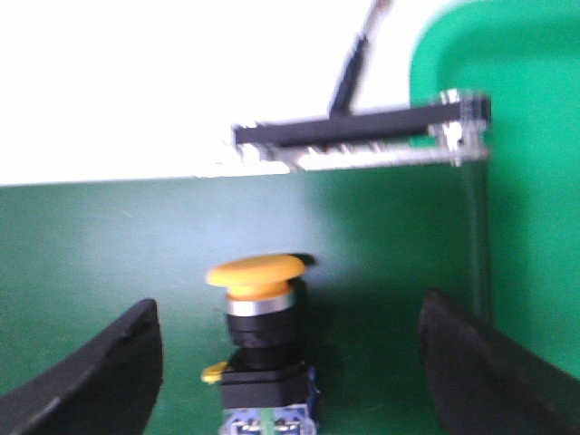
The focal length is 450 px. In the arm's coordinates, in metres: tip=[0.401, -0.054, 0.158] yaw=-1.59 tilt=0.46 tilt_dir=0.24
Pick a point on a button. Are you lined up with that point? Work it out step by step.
Button: pixel (263, 349)
Where the gripper would land: (318, 295)
Error right in the picture ≈ -0.020 m
Error up in the picture ≈ -0.017 m
Picture right, in the arm's axes = (cos(yaw), sin(yaw)) = (cos(-1.59), sin(-1.59)) = (-0.019, -1.000)
Picture up, in the arm's axes = (-sin(yaw), cos(yaw)) = (1.000, -0.019)
Move = error right × picture right + error up × picture up = -0.020 × (-0.019, -1.000) + (-0.017) × (1.000, -0.019) = (-0.017, 0.020) m
Target = tip + move = (0.401, -0.054) + (-0.017, 0.020) = (0.384, -0.034) m
Distance to move = √((-0.017)² + 0.020²) = 0.026 m
Lined up (within 0.02 m)? 0.026 ≥ 0.02, so no
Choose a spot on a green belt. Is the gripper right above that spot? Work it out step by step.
Green belt: pixel (109, 245)
Where the gripper would land: (318, 295)
Error right in the picture ≈ -0.092 m
Error up in the picture ≈ 0.023 m
Picture right, in the arm's axes = (cos(yaw), sin(yaw)) = (cos(-1.59), sin(-1.59)) = (-0.019, -1.000)
Picture up, in the arm's axes = (-sin(yaw), cos(yaw)) = (1.000, -0.019)
Move = error right × picture right + error up × picture up = -0.092 × (-0.019, -1.000) + 0.023 × (1.000, -0.019) = (0.025, 0.092) m
Target = tip + move = (0.401, -0.054) + (0.025, 0.092) = (0.426, 0.038) m
Distance to move = √(0.025² + 0.092²) = 0.095 m
Lined up (within 0.02 m)? 0.095 ≥ 0.02, so no
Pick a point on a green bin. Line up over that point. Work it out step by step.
Green bin: pixel (526, 109)
Where the gripper would land: (318, 295)
Error right in the picture ≈ 0.108 m
Error up in the picture ≈ 0.090 m
Picture right, in the arm's axes = (cos(yaw), sin(yaw)) = (cos(-1.59), sin(-1.59)) = (-0.019, -1.000)
Picture up, in the arm's axes = (-sin(yaw), cos(yaw)) = (1.000, -0.019)
Move = error right × picture right + error up × picture up = 0.108 × (-0.019, -1.000) + 0.090 × (1.000, -0.019) = (0.088, -0.110) m
Target = tip + move = (0.401, -0.054) + (0.088, -0.110) = (0.489, -0.164) m
Distance to move = √(0.088² + (-0.110)²) = 0.141 m
Lined up before the move (within 0.02 m)? 0.141 ≥ 0.02, so no
